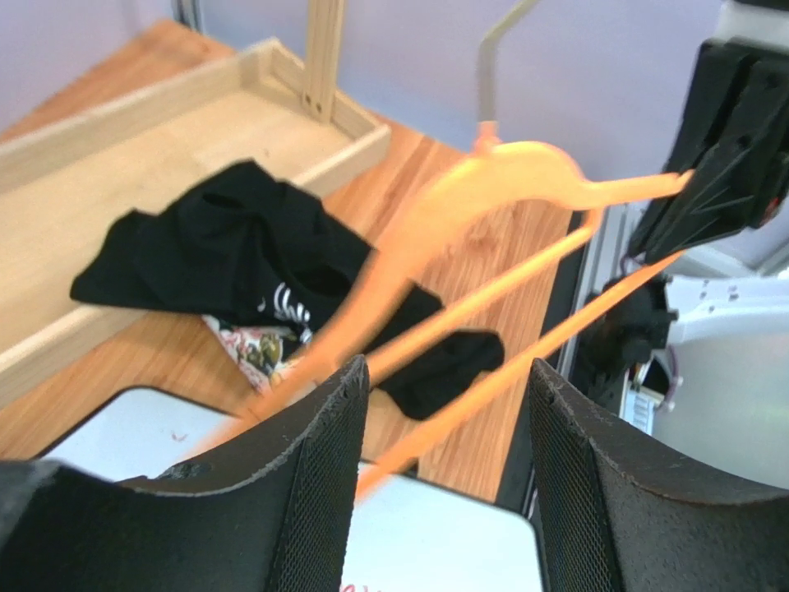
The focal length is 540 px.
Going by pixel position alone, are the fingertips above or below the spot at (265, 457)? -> In the picture, the fingertips are above the spot at (265, 457).
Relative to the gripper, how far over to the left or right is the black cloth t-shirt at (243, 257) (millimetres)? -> 199 millimetres to the left, more or less.
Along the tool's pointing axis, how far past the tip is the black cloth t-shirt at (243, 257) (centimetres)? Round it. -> 27 centimetres forward.
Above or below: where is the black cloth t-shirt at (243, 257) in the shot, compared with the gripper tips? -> The black cloth t-shirt at (243, 257) appears above the gripper tips in the shot.
